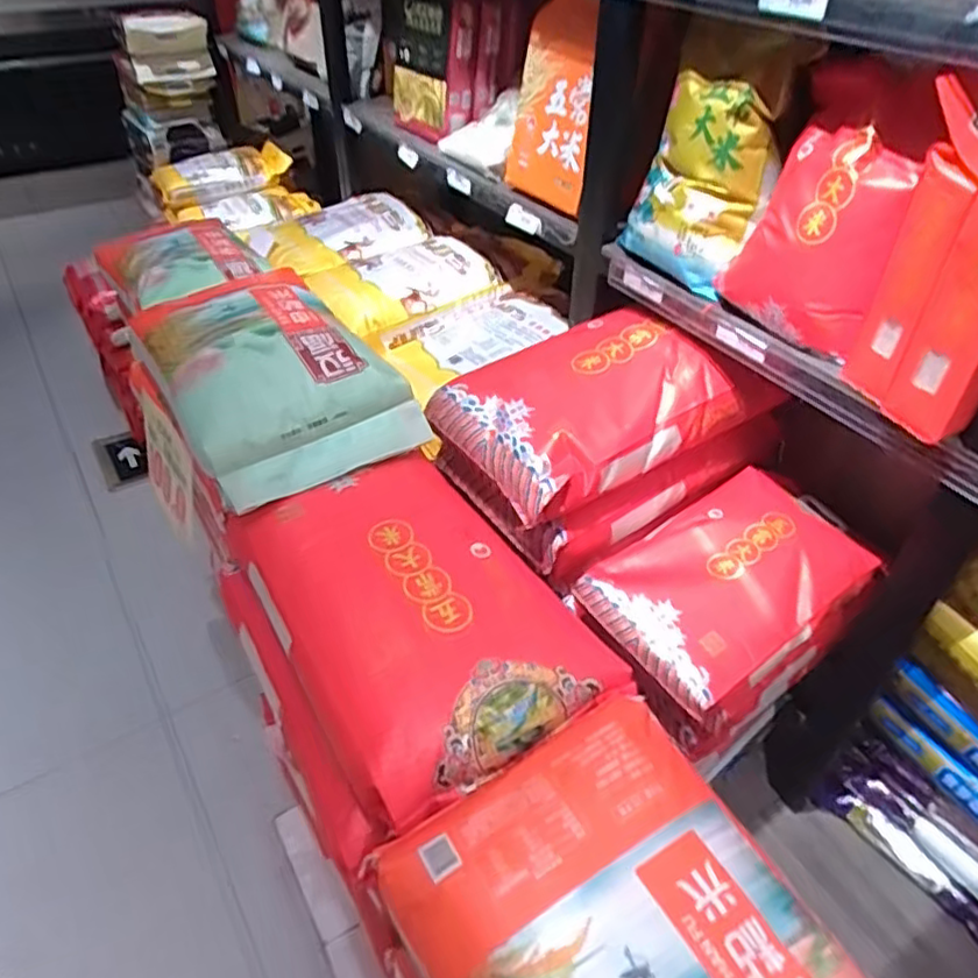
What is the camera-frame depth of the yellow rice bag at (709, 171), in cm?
111.5
